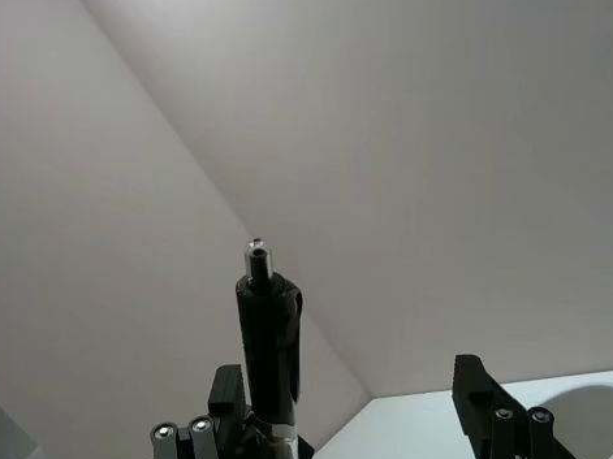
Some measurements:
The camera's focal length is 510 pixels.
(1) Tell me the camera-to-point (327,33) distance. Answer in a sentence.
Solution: The z-distance from the camera to point (327,33) is 542 mm.
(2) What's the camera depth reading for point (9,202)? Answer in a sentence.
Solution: Point (9,202) appears at a camera distance of 834 mm.
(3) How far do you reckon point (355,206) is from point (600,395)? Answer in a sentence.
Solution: The vector from point (355,206) to point (600,395) has a length of 439 mm.
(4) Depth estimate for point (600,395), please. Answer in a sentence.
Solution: Point (600,395) has a depth from the camera of 261 mm.
